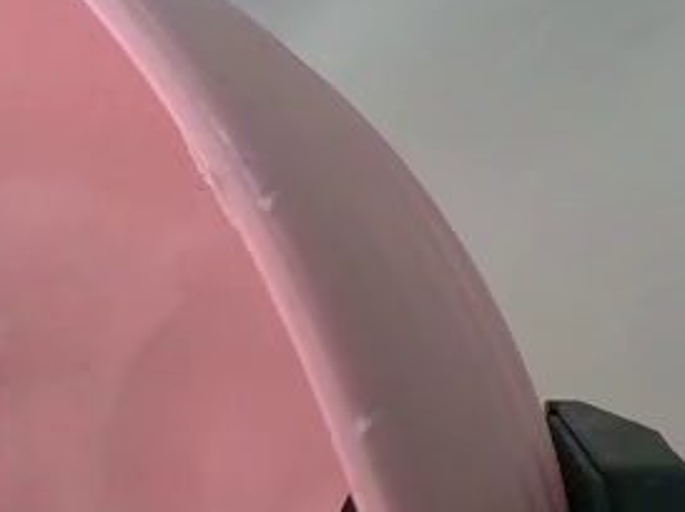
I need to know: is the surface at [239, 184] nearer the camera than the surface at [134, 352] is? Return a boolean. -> true
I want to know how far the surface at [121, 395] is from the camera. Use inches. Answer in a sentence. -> That's 5.9 in.
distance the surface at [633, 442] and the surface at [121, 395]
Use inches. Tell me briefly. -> 3.7 in or so.
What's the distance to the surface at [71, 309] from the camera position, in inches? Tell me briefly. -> About 5.9 in.
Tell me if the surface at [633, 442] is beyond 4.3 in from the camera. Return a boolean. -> false
